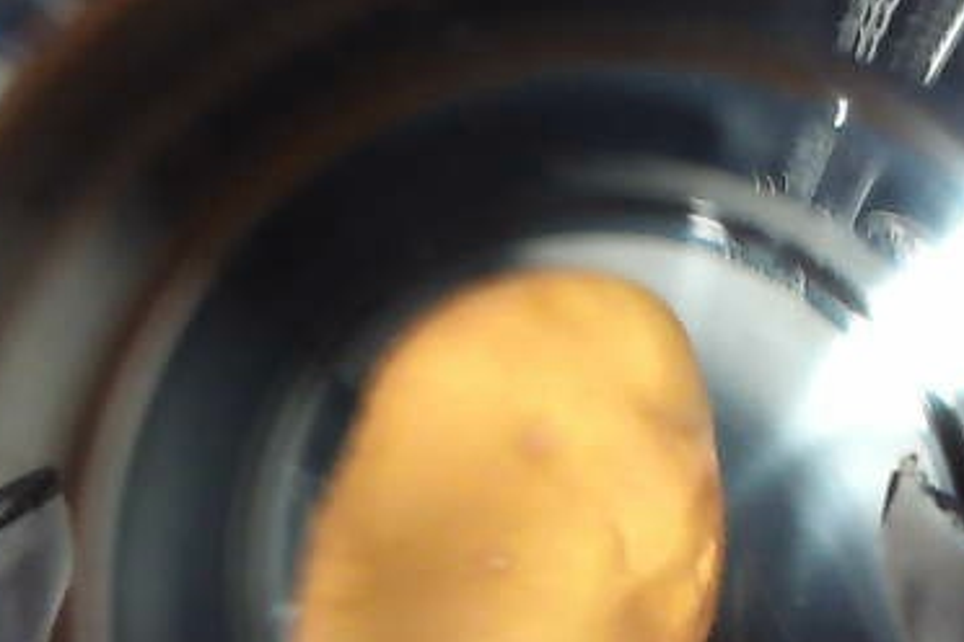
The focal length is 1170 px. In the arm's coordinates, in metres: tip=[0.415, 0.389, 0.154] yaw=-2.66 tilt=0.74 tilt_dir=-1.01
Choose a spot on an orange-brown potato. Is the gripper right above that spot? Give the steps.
Orange-brown potato: pixel (511, 542)
Spot straight below the gripper: (486, 525)
Gap right in the image ≈ 0.003 m
Gap up in the image ≈ -0.003 m
Image right, in the arm's axes = (cos(yaw), sin(yaw)) = (cos(-2.66), sin(-2.66)) = (-0.886, -0.463)
Image up, in the arm's axes = (-sin(yaw), cos(yaw)) = (0.463, -0.886)
Move = gap right · image right + gap up · image up = 0.003 · (-0.886, -0.463) + (-0.003) · (0.463, -0.886) = (-0.004, 0.001) m
Target = tip + move = (0.415, 0.389) + (-0.004, 0.001) = (0.411, 0.390) m
Distance to move = √((-0.004)² + 0.001²) = 0.004 m
Lined up (within 0.02 m)? 0.004 < 0.02, so yes
